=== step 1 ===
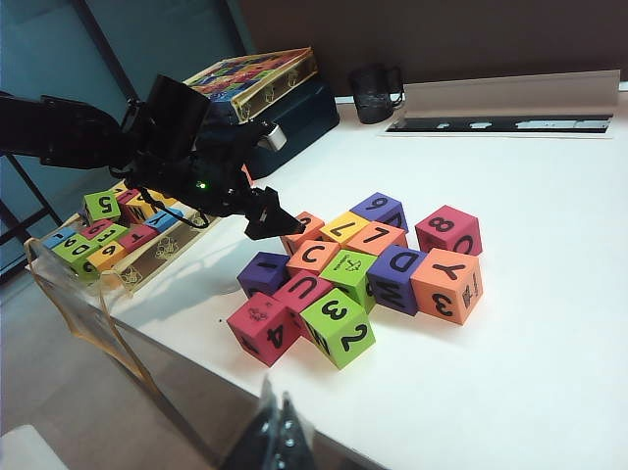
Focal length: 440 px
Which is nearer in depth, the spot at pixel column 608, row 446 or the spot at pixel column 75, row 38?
spot at pixel column 608, row 446
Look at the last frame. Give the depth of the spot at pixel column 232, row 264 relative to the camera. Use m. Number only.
0.668
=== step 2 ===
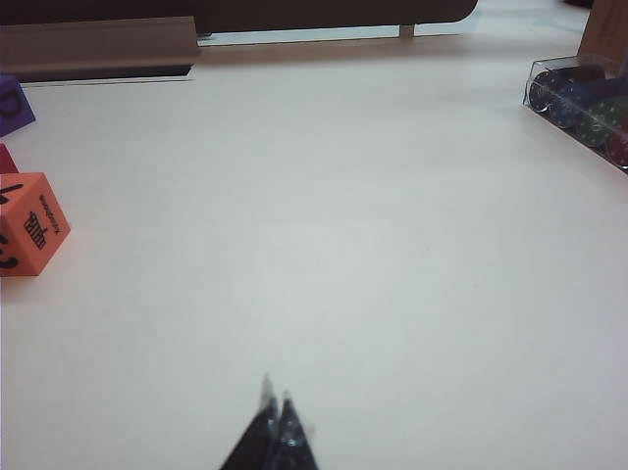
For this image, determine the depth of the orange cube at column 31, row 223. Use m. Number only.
0.295
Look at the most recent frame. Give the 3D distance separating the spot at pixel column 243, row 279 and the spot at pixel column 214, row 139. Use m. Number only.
0.212
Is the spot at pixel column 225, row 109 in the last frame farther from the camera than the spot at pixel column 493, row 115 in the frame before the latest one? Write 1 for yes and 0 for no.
0
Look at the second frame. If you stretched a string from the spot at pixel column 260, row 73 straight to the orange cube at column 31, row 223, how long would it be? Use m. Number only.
0.387
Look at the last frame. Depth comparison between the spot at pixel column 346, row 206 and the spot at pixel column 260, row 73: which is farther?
spot at pixel column 260, row 73
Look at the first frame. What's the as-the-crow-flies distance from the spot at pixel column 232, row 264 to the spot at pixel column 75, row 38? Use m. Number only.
2.722
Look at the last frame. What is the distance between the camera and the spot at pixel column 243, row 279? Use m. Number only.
0.290
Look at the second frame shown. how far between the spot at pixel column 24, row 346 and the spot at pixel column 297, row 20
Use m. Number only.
0.595
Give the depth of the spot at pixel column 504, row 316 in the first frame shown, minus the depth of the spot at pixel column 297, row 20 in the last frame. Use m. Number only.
-0.238
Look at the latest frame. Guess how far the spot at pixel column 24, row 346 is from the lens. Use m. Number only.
0.254
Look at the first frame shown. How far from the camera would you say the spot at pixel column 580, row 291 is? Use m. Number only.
0.441
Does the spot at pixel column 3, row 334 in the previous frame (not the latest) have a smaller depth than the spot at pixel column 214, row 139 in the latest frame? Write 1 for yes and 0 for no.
0
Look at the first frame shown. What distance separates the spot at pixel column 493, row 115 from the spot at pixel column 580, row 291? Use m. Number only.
0.446
